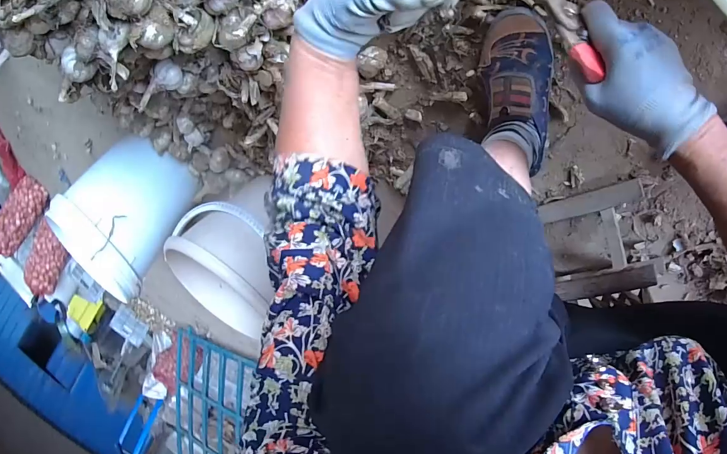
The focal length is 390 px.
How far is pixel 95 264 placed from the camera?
2.263ft

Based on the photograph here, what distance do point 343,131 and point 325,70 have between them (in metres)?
0.053

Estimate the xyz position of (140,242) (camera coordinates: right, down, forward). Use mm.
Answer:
(-505, 42, 769)

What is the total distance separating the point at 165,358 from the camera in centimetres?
315.1

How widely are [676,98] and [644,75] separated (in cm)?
3.1

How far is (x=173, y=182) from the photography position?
0.824 m

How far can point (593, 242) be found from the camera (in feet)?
1.942

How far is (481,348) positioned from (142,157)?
0.862 m

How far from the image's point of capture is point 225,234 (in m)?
0.715

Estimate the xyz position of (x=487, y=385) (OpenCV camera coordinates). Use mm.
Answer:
(49, 67, 147)

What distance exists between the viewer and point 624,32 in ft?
0.636

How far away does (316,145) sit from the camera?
0.299 m

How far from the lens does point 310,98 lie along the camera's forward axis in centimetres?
28.9

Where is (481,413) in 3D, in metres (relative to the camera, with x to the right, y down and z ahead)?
(0.045, 0.078, 0.141)

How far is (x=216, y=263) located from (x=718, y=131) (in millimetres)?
727

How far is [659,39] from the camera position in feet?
0.614
